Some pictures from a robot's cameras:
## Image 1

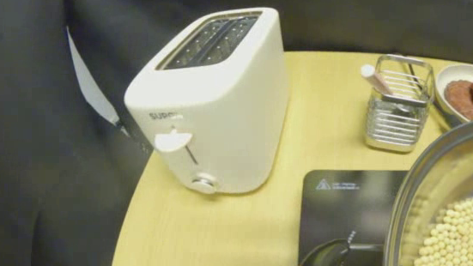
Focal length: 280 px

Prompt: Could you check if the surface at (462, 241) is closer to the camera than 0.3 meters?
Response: Yes

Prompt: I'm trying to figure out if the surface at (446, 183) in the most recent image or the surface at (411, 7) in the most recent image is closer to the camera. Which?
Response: The surface at (446, 183) in the most recent image

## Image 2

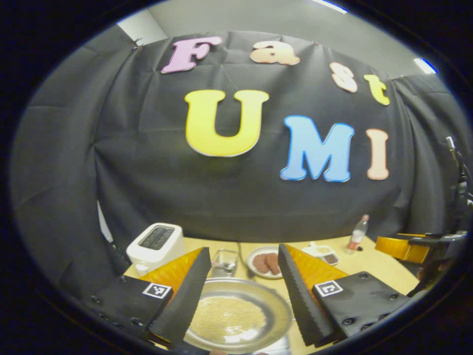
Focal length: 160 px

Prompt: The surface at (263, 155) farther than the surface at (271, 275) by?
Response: About 0.181 meters

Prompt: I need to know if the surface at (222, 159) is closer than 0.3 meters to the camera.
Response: No

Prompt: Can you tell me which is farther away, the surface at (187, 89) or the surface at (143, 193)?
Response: The surface at (143, 193)

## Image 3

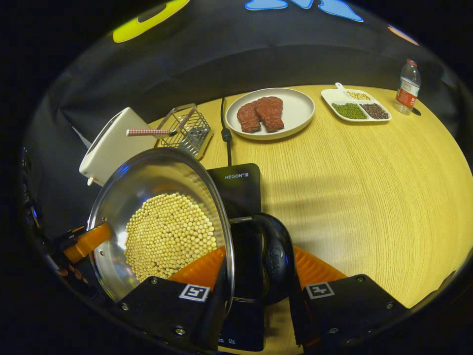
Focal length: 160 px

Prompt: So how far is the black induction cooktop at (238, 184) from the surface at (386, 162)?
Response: About 0.279 meters

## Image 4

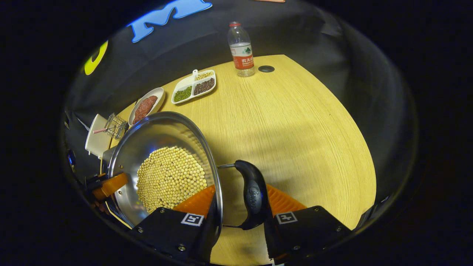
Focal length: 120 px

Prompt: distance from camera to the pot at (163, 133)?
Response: About 0.191 meters

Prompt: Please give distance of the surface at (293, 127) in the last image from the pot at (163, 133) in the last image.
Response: About 0.250 meters

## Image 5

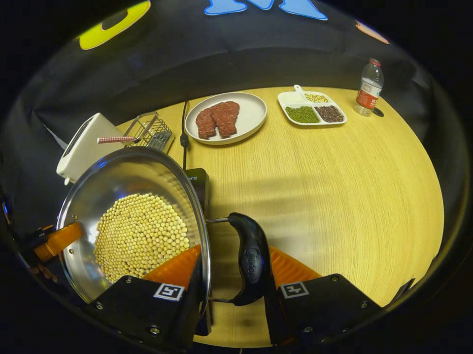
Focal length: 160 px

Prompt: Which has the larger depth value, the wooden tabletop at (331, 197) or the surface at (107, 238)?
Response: The wooden tabletop at (331, 197)

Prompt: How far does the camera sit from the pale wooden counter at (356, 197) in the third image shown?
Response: About 0.195 meters

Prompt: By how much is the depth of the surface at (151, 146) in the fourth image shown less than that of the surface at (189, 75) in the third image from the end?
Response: 0.165 meters

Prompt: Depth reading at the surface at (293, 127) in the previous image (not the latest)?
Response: About 0.212 meters

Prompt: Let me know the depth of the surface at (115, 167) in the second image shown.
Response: About 0.572 meters

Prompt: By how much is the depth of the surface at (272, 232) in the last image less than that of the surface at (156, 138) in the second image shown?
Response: 0.316 meters

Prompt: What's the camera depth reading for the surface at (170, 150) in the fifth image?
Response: About 0.378 meters

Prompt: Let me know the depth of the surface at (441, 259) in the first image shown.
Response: About 0.132 meters

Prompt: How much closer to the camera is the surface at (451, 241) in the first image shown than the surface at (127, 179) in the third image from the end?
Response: 0.067 meters

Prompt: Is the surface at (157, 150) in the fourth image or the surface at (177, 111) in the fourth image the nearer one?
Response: The surface at (157, 150) in the fourth image

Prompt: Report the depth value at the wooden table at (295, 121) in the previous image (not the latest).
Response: About 0.217 meters

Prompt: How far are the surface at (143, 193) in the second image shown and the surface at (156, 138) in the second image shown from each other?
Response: About 0.289 meters

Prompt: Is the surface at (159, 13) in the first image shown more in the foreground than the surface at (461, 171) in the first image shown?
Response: No

